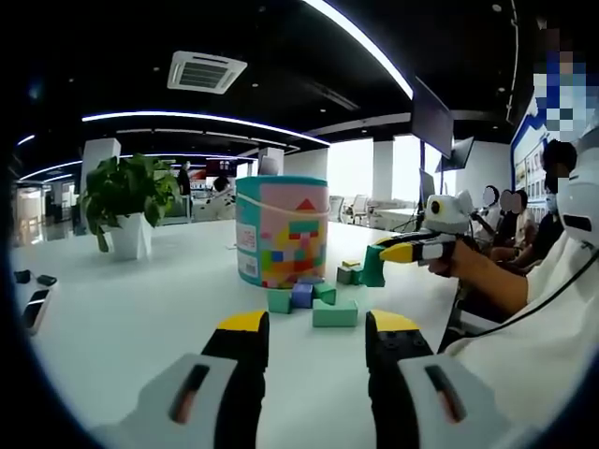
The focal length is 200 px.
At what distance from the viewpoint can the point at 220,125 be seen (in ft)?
14.115

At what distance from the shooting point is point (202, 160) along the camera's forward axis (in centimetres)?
577.6

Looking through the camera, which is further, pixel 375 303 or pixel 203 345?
pixel 375 303

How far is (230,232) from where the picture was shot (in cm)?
80.3

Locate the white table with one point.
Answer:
(140, 317)

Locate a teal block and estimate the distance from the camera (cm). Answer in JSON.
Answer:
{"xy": [373, 272], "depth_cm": 27.2}

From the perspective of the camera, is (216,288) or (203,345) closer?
(203,345)

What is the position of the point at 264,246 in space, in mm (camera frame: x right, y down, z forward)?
(-84, 32, 335)

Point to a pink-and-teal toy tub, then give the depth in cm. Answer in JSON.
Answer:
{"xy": [281, 231], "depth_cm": 33.1}

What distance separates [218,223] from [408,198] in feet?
15.011

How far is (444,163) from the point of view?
5.176ft

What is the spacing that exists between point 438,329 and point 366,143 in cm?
558.6

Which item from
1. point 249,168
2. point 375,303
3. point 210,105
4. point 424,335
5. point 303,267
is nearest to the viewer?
point 424,335

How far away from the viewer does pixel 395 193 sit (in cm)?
467.5

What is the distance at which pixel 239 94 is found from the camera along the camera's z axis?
2889 mm

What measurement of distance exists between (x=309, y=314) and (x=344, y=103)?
433.7 centimetres

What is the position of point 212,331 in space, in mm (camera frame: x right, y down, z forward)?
(-130, 135, 209)

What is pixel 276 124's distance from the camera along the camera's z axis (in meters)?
4.689

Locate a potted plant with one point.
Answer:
[131, 201]

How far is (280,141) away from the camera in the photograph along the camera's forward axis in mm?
5745

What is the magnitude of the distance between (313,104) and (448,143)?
11.236 feet
